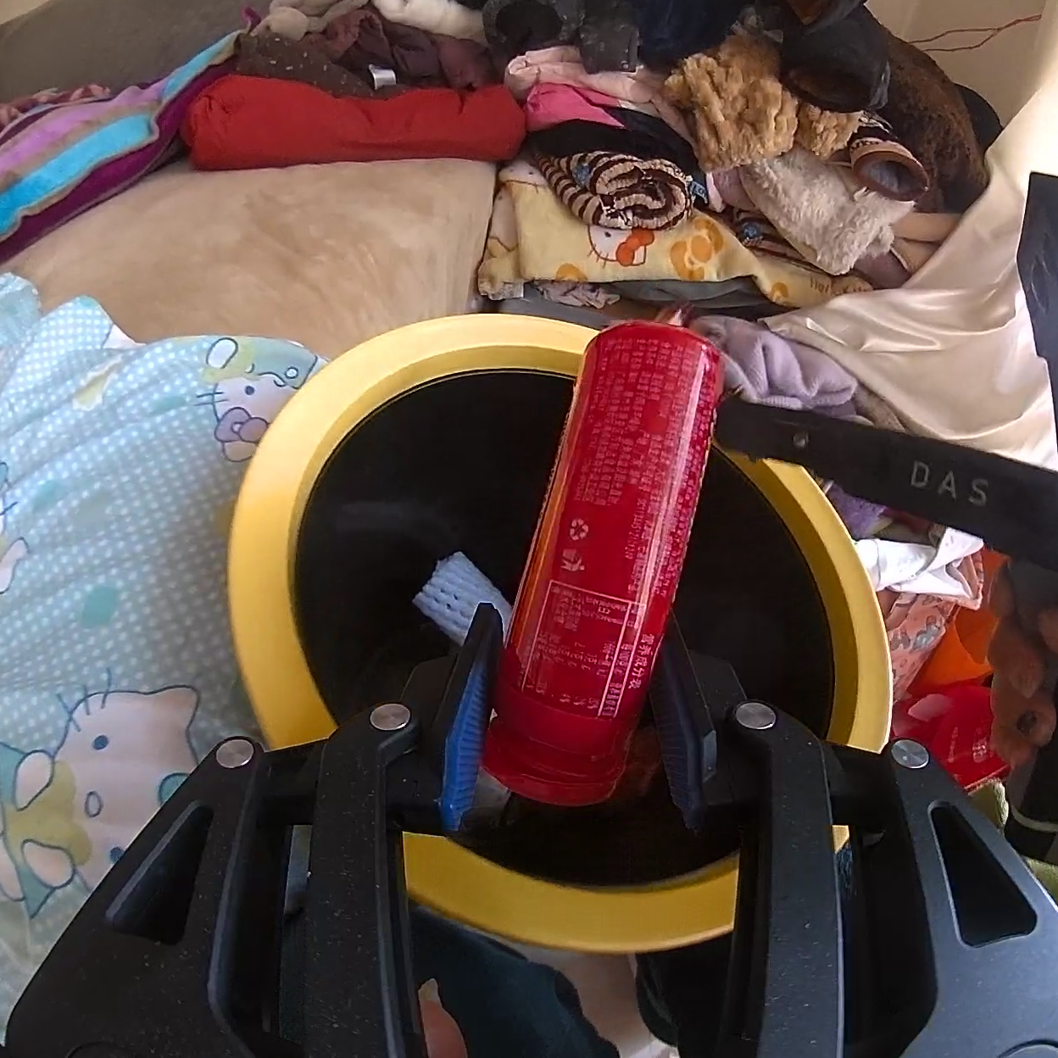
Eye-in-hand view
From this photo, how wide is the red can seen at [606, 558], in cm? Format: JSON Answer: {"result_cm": 2.7}
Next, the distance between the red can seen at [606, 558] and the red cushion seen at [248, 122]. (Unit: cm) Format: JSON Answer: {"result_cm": 75.7}
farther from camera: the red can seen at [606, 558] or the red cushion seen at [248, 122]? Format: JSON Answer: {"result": "red cushion"}
